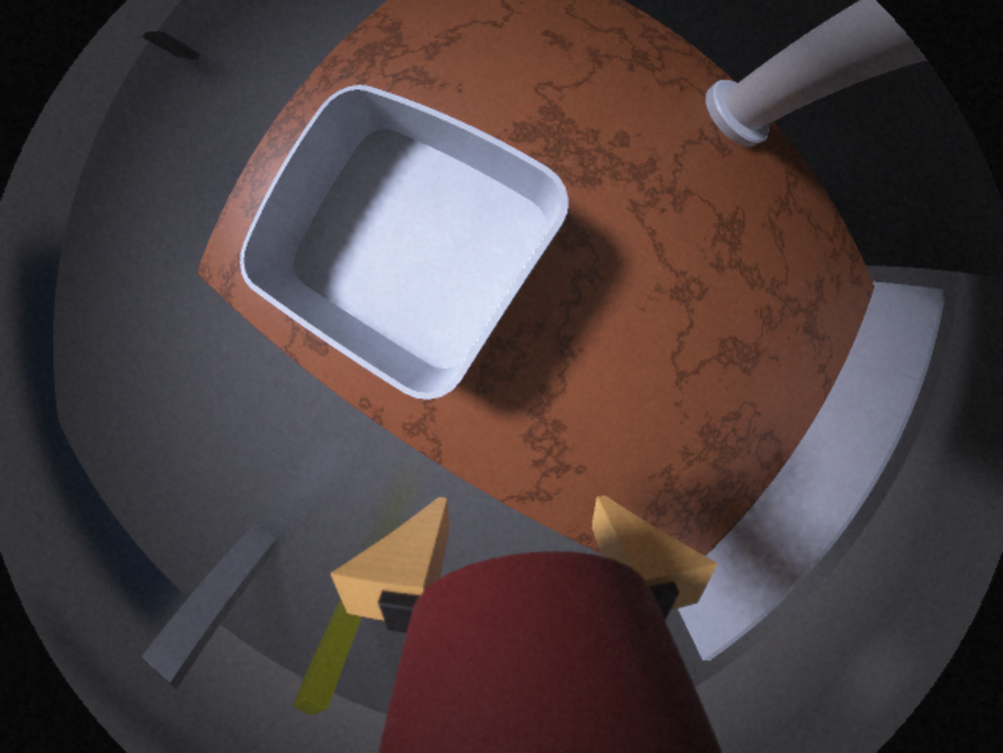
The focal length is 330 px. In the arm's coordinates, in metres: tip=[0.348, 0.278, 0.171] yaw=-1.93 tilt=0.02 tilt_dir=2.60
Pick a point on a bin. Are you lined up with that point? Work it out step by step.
Bin: at (400, 236)
Where the gripper would land: (510, 386)
Offset right in the image ≈ -0.105 m
Offset up in the image ≈ 0.146 m
Image right, in the arm's axes = (cos(yaw), sin(yaw)) = (cos(-1.93), sin(-1.93)) = (-0.352, -0.936)
Image up, in the arm's axes = (-sin(yaw), cos(yaw)) = (0.936, -0.352)
Move = offset right × image right + offset up × image up = -0.105 × (-0.352, -0.936) + 0.146 × (0.936, -0.352) = (0.174, 0.047) m
New position = tip + move = (0.348, 0.278) + (0.174, 0.047) = (0.522, 0.325) m
Length of the move = √(0.174² + 0.047²) = 0.180 m
Lined up (within 0.02 m)? 0.180 ≥ 0.02, so no
